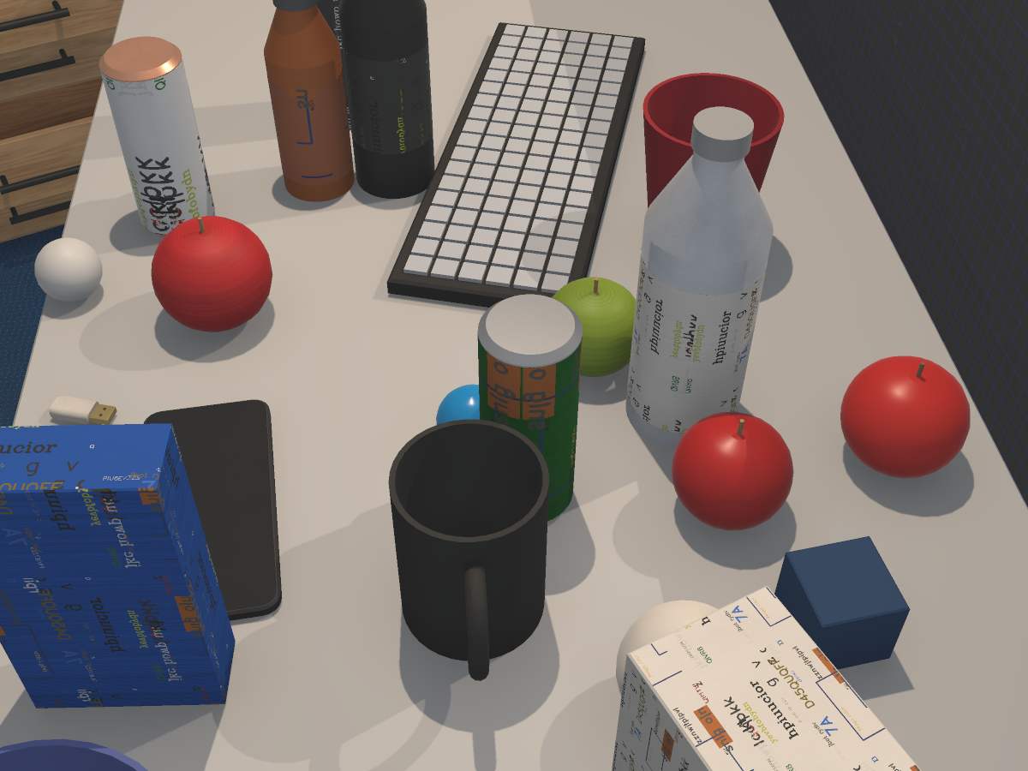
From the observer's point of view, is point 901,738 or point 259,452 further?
point 259,452

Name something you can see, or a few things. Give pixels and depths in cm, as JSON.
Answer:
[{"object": "plug", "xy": [81, 410], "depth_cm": 73.3}, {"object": "block", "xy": [844, 600], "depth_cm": 59.4}]

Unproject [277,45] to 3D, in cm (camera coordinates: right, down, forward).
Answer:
(-16.0, -23.0, 81.5)

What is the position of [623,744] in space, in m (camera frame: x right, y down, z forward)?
(0.041, 0.136, 0.456)

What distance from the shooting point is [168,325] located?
0.801m

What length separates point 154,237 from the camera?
34.11 inches

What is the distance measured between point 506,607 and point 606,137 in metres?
0.455

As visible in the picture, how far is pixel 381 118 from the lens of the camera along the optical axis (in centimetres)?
85.0

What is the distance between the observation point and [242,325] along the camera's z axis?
801 mm

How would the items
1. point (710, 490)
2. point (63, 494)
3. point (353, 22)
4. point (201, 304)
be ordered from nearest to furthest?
point (63, 494) < point (710, 490) < point (201, 304) < point (353, 22)

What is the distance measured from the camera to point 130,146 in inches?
31.90

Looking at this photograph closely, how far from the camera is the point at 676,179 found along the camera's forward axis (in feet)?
2.058

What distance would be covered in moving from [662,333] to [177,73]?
1.214 ft

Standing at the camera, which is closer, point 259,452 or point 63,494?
point 63,494

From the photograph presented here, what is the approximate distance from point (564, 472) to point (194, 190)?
0.363 m

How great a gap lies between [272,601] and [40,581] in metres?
0.141

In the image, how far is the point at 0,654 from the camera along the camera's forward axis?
2.047ft

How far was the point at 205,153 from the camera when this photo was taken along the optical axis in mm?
940
